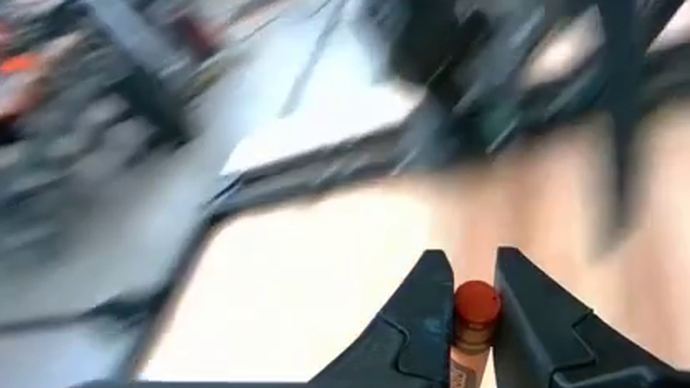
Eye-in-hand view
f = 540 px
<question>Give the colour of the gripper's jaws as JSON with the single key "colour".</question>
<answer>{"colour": "black"}</answer>
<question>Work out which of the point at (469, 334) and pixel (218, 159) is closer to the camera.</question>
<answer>The point at (469, 334).</answer>
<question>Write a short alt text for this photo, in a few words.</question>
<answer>Gripper holding a small object, blurred background</answer>
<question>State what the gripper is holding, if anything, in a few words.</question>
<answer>A small cylindrical object with a reddish-orange top</answer>
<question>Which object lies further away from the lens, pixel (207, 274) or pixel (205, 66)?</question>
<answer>Pixel (205, 66).</answer>
